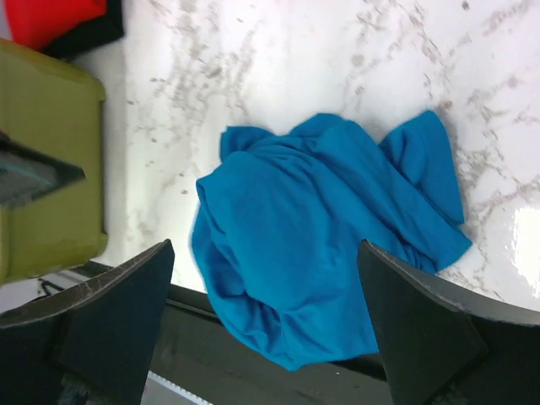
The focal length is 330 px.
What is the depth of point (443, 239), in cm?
28.2
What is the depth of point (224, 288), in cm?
36.7
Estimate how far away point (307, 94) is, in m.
0.361
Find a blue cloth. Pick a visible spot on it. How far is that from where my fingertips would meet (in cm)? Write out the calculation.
Where the fingertips would meet: pixel (264, 249), depth ≈ 14.9 cm
Blue cloth: pixel (291, 202), depth ≈ 30.1 cm
Ahead = object depth - fingertip depth = 30.1 - 14.9 = 15.2 cm
Right of the fingertips ≈ 2.3 cm
Down from the fingertips ≈ -2.1 cm
Total distance = sqrt(ahead^2 + right^2 + down^2) = sqrt(15.2^2 + 2.3^2 + (-2.1)^2) = 15.5 cm
